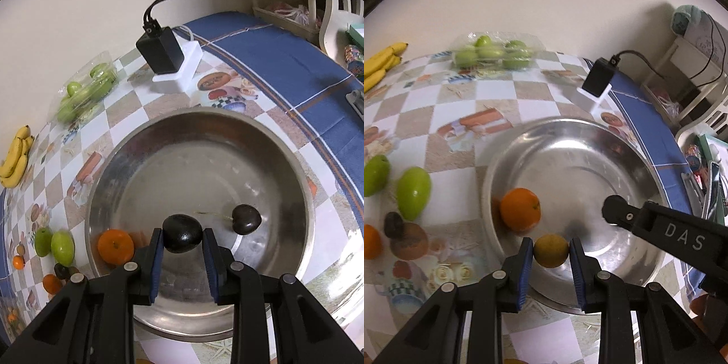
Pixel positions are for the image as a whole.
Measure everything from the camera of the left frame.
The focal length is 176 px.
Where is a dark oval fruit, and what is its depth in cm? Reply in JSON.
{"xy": [182, 234], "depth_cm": 11.5}
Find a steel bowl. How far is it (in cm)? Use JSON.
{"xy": [199, 129], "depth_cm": 19.0}
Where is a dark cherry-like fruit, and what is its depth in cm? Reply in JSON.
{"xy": [247, 219], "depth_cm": 14.2}
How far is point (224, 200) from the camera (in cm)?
17.4
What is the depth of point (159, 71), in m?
0.213
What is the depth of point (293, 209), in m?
0.132
